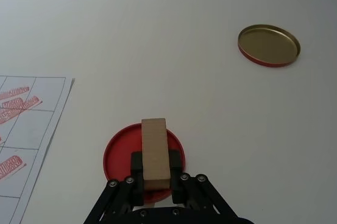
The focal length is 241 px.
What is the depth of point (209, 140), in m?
0.212
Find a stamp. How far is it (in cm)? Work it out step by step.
Location: (154, 140)
Endpoints: (153, 119), (157, 190)
Size in the image = √((157 - 153)² + (190 - 119)²) = 71 px
Actual size ≈ 4.9 cm
Distance from the camera = focal length × actual size / size in the image = 241 × 4.9 / 71 = 16.6 cm
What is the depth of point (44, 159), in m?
0.203
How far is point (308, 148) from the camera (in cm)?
20.6
